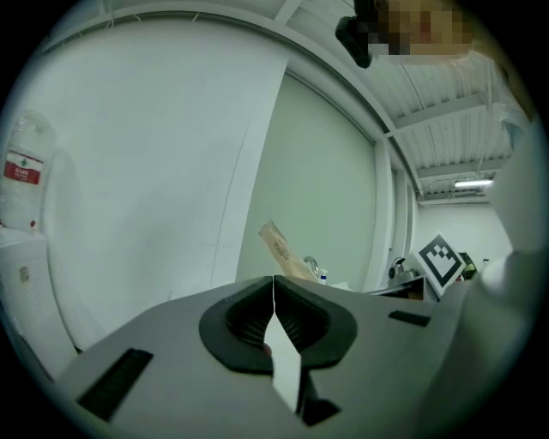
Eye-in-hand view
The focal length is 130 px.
the depth at the packet at pixel (280, 249), in centimeters? Leave out the unit.
20.8
What's the depth of point (229, 215) in this frame, in centimeters? Leave out the unit.
48.1
Measure point (310, 217) to the packet at pixel (280, 249), straight line. (in centimeters) Leave out the unit.
69.3
camera to point (162, 198) distance pls
(in centimeters) Leave out the unit.
37.0
Which has the larger depth value, point (310, 217) or point (349, 165)?
point (349, 165)
